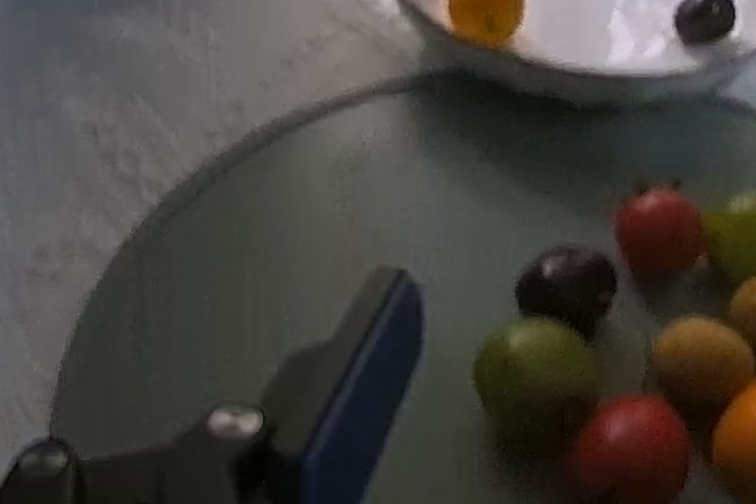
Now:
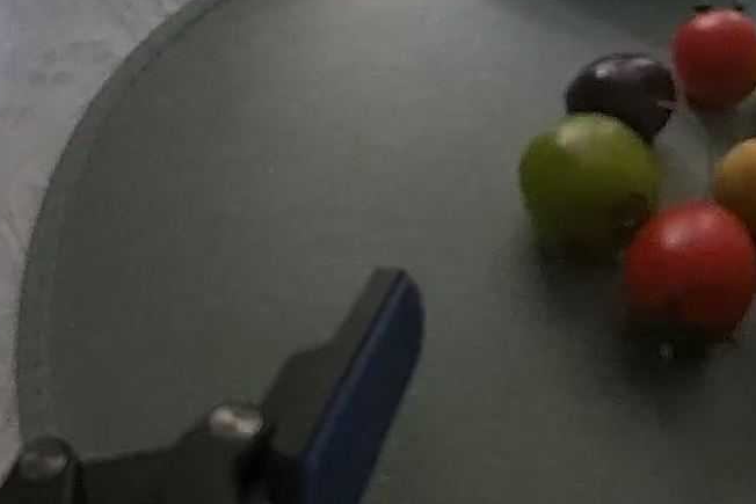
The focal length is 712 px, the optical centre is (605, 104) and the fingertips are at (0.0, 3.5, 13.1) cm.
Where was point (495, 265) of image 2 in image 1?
[457, 457]
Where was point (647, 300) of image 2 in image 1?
[588, 493]
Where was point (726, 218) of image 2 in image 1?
[661, 406]
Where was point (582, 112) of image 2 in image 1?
[530, 314]
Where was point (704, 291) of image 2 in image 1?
[638, 483]
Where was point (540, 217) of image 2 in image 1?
[495, 414]
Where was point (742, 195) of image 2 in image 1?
[679, 374]
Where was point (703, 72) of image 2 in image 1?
[643, 252]
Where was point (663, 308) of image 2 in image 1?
[603, 500]
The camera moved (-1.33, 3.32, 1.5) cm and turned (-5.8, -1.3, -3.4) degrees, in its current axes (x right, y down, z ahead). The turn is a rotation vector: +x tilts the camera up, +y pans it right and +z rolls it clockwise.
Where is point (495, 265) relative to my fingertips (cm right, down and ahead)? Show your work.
In image 1: (457, 457)
Lens distortion: too large to triangulate
Depth by eye: about 15.7 cm
Right of the camera: about -2.5 cm
Down from the camera: about 3.7 cm
From the fingertips = (right, down, depth) - fingertips = (-2.5, 3.7, 15.7) - (0.0, 3.5, 13.1) = (-2.5, 0.2, 2.6) cm
Is that point where the fingertips would close? no
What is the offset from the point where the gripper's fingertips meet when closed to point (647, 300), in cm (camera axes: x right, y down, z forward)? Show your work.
In image 1: (588, 493)
Lens distortion: too large to triangulate
Depth by eye: about 13.5 cm
Right of the camera = (x - centre x) * depth / focal length = (647 - 605) * 13.5 / 712 = 0.8 cm
Down from the camera = (y - centre y) * depth / focal length = (300 - 104) * 13.5 / 712 = 3.7 cm
From the fingertips = (right, down, depth) - fingertips = (0.8, 3.7, 13.5) - (0.0, 3.5, 13.1) = (0.8, 0.2, 0.4) cm
Is that point where the fingertips would close? yes
